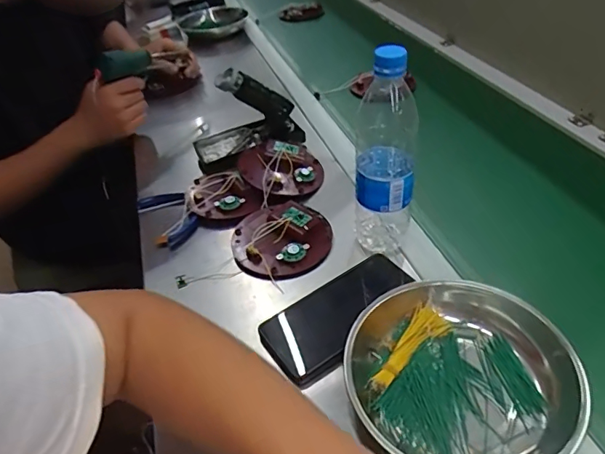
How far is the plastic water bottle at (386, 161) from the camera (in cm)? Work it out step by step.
Edge pixels: (386, 43), (386, 254)
Real span ≈ 22.3 cm
Apparent span = 254 − 43 = 211 px
Focal length ≈ 470 px
Depth = focal length × real span / apparent span = 470 × 22.3 / 211 = 49.7 cm
